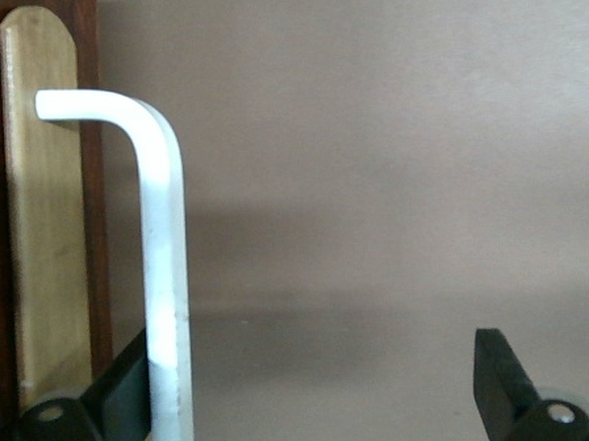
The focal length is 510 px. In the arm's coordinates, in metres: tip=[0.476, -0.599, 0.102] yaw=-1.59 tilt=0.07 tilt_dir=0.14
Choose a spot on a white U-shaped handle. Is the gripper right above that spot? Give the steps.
White U-shaped handle: pixel (150, 133)
Where the gripper would land: (341, 284)
Gap right in the picture ≈ -0.038 m
Gap up in the picture ≈ 0.072 m
Picture right, in the arm's axes = (cos(yaw), sin(yaw)) = (cos(-1.59), sin(-1.59)) = (-0.019, -1.000)
Picture up, in the arm's axes = (-sin(yaw), cos(yaw)) = (1.000, -0.019)
Move = gap right × picture right + gap up × picture up = -0.038 × (-0.019, -1.000) + 0.072 × (1.000, -0.019) = (0.073, 0.037) m
Goal = tip + move = (0.476, -0.599) + (0.073, 0.037) = (0.549, -0.562) m
Length of the move = √(0.073² + 0.037²) = 0.082 m
Lined up (within 0.02 m)? 0.082 ≥ 0.02, so no
